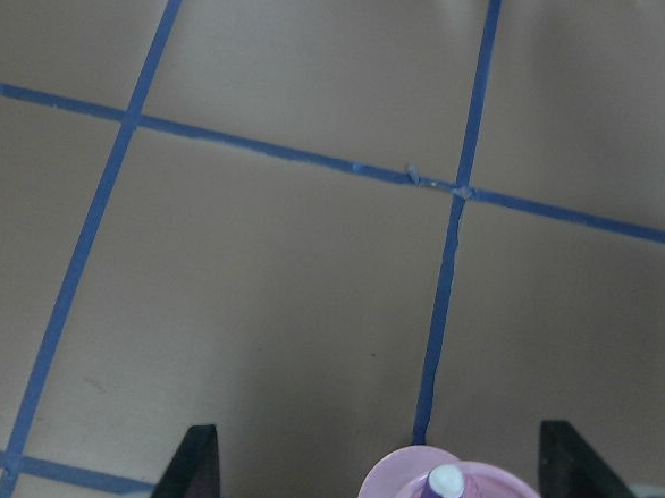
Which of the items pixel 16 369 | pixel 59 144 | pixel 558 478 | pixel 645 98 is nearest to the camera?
pixel 558 478

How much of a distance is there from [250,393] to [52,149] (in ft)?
0.728

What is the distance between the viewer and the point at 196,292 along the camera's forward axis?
35.5 centimetres

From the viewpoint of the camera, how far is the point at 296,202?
37.5 centimetres

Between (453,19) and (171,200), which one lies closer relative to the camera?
(171,200)

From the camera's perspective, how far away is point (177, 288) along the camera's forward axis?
35.5 centimetres

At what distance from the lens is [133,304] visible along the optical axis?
350 millimetres

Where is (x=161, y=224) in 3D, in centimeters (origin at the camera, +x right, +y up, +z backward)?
(-11.8, 1.7, -36.5)

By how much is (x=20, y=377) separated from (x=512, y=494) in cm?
30.1

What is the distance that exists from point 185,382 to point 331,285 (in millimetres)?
114

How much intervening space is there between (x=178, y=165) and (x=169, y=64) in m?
0.083

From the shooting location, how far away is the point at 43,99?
38.3 cm

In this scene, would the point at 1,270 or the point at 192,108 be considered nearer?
the point at 1,270

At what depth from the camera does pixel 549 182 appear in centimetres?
39.1

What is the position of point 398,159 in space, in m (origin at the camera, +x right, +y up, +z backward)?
(0.049, 0.066, -0.388)

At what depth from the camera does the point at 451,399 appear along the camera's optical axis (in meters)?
0.348

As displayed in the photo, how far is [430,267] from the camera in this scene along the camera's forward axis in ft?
1.209

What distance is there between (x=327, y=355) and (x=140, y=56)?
0.263m

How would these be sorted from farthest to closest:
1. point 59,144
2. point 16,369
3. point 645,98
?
point 645,98, point 59,144, point 16,369

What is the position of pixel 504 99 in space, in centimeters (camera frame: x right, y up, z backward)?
(13.3, 11.6, -40.6)

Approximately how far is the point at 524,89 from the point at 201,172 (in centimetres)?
25.6

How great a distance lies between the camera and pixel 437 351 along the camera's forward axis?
35.5cm

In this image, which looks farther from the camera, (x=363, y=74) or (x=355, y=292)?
(x=363, y=74)
